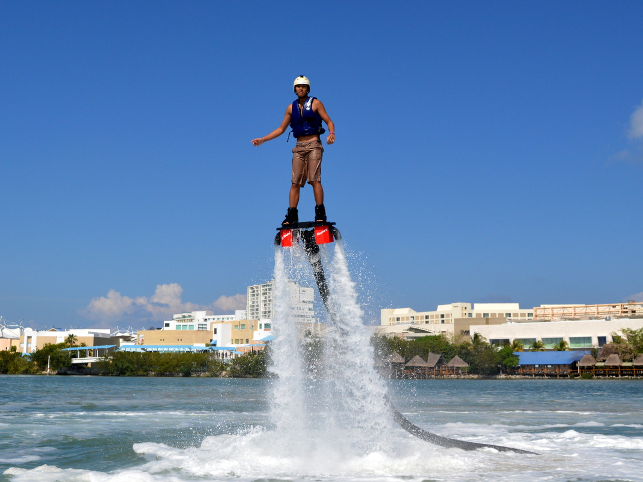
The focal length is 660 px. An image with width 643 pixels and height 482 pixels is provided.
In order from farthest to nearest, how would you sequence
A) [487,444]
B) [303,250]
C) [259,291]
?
1. [259,291]
2. [487,444]
3. [303,250]

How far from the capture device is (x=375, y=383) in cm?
1399

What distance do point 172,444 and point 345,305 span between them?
8.70 meters

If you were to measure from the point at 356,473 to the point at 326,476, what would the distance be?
70cm

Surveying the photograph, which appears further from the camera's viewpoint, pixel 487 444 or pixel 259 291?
pixel 259 291

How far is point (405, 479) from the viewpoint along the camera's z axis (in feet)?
43.8

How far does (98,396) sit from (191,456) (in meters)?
40.2

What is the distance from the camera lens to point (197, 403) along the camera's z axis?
42760mm

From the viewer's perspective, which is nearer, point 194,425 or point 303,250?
point 303,250

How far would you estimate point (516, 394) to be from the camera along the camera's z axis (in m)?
57.8

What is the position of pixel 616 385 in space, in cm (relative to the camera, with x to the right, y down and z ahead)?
(3527, 1727, 7845)

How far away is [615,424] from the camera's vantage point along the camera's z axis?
2597 centimetres

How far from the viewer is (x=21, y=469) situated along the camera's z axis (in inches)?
585

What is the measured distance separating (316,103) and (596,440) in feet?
45.9

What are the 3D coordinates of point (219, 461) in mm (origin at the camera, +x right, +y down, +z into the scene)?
(-2411, 5184, 15473)

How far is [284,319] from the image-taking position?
46.9 feet

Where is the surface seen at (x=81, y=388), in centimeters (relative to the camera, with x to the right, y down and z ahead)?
(-2502, 1540, 6850)

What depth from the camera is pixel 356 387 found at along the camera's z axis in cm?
1400

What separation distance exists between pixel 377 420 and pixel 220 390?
5635 centimetres

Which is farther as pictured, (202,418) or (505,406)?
(505,406)

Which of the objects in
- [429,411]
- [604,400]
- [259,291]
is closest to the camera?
[259,291]

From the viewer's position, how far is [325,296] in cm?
1337

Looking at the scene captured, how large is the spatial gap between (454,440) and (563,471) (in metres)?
2.79
